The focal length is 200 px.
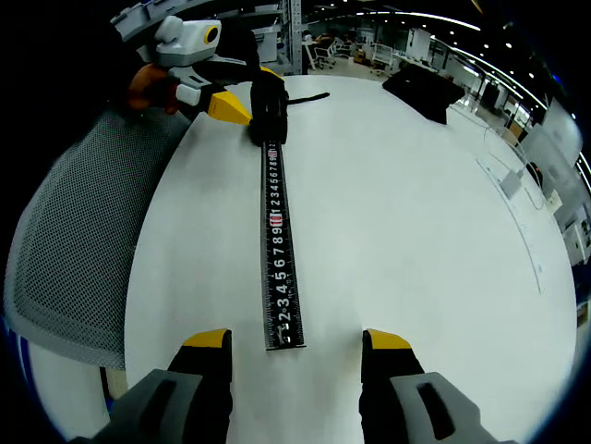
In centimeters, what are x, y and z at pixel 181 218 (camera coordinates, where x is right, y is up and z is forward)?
(-12.3, 1.7, 18.4)

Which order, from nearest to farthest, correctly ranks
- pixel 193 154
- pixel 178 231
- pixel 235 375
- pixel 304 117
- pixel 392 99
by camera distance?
pixel 235 375 → pixel 178 231 → pixel 193 154 → pixel 304 117 → pixel 392 99

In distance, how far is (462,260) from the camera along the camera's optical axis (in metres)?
0.155

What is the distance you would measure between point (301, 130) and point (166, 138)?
241mm

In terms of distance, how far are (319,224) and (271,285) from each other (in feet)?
0.237

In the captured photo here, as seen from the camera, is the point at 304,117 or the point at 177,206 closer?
the point at 177,206

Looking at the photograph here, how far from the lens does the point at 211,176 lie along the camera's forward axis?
21.5 centimetres

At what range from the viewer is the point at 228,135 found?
0.262m

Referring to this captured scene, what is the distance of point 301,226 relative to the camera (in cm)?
17.6

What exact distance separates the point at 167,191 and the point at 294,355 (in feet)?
0.760

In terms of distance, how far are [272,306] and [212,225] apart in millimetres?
101

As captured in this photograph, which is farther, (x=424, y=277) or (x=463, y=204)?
(x=463, y=204)

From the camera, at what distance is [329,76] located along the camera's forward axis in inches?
17.45

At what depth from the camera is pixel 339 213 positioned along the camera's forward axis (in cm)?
18.3

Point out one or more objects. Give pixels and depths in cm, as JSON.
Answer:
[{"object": "blade", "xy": [278, 232], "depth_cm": 16.1}]

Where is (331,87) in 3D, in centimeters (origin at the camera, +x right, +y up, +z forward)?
(8.4, 36.2, 37.7)

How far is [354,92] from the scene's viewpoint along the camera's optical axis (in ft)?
1.195

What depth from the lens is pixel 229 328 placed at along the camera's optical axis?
0.432ft
